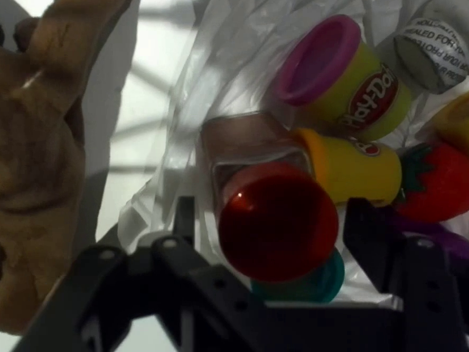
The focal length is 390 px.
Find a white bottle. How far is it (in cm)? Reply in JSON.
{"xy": [468, 29], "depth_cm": 18.1}
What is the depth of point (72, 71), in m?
0.162
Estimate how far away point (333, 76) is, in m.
0.180
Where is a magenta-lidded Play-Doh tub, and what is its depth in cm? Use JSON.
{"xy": [347, 82], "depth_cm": 18.3}
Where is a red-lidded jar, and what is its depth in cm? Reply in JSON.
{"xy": [273, 204], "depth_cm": 14.2}
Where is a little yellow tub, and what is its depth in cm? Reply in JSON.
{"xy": [365, 175], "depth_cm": 20.3}
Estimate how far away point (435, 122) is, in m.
0.229
